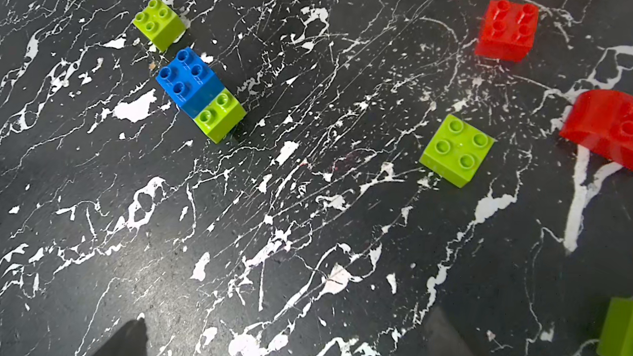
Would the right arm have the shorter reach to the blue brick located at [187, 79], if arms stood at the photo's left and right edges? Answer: No
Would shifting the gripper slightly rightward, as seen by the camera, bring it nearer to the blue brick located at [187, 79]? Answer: No
